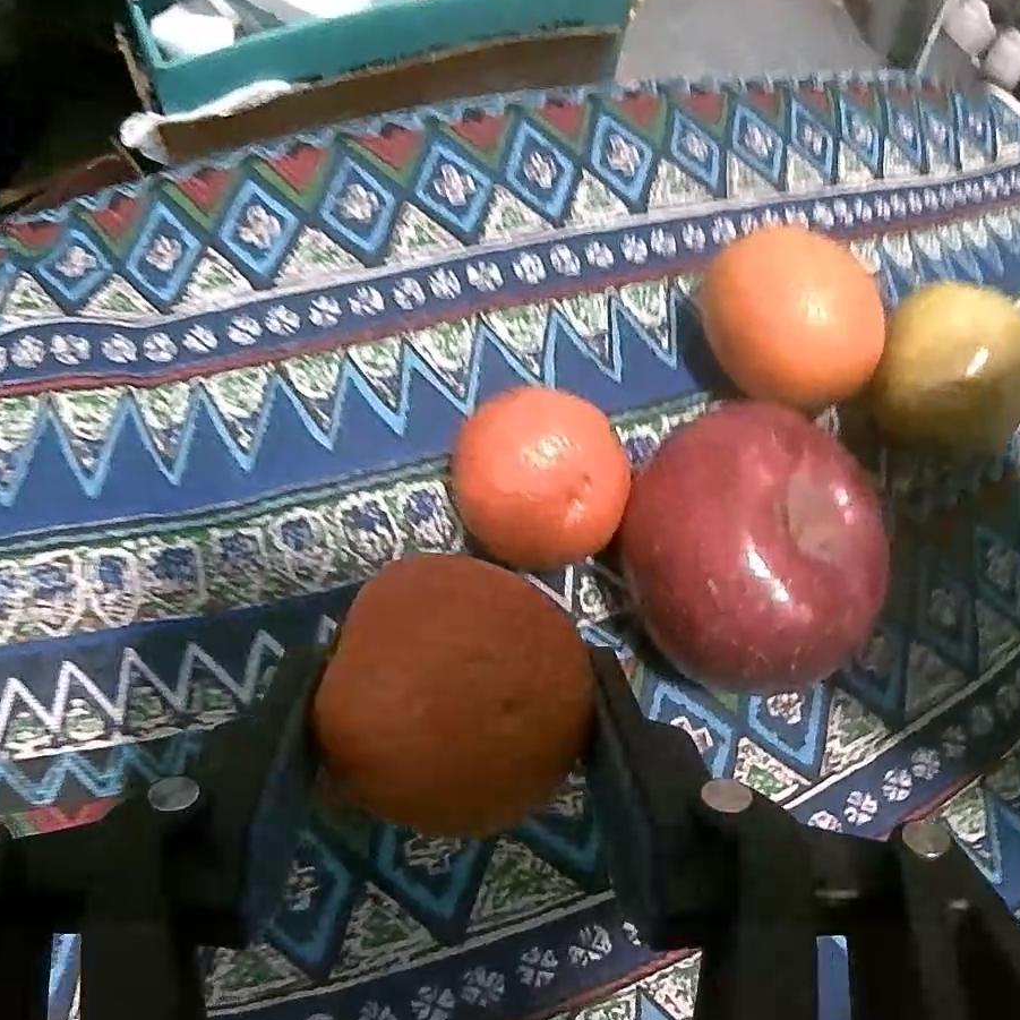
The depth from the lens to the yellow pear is 6.9 inches.
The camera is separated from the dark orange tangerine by 3.6 inches.
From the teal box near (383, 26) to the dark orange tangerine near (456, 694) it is 16.1 inches.
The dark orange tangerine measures 1.6 inches across.
